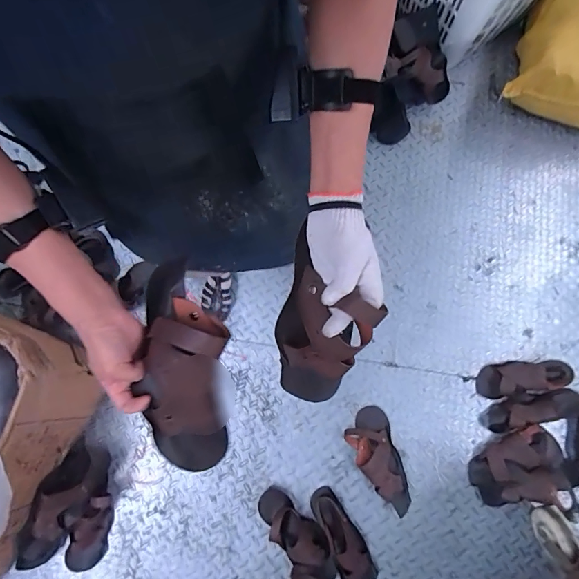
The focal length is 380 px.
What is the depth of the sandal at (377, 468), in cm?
106.4
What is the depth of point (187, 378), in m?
0.41
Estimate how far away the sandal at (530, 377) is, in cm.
112.4
